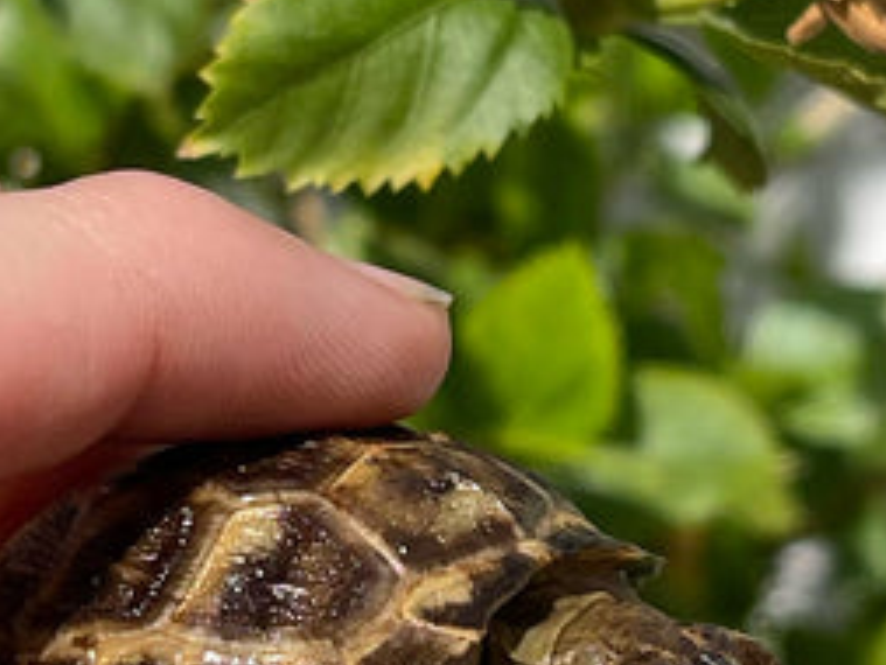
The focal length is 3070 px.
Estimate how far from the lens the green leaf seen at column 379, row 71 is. 7.5 inches.
